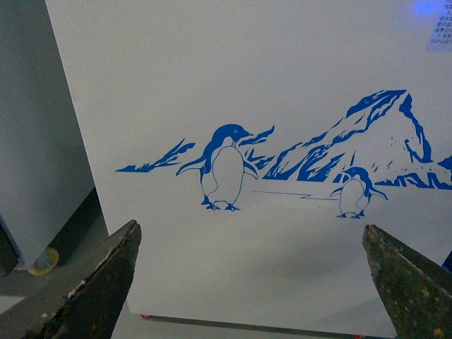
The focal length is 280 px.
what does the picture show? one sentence A wrist-camera view of a white panel decorated with blue penguins and a mountain, with dark gripper fingers at the lower edges.
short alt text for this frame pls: Blue penguin and mountain print on white panel
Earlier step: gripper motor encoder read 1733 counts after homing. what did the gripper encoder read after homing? It read 1733 counts.
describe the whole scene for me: A white panel fills most of the view, printed in blue with two penguins and a snowy, jagged mountain. Two dark, rough-surfaced gripper fingers reach in from the lower left and lower right. Off to the left there's a grey surface and a shadowy gap with a small yellowish round thing near the bottom.
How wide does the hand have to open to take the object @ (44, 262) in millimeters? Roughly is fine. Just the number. 45
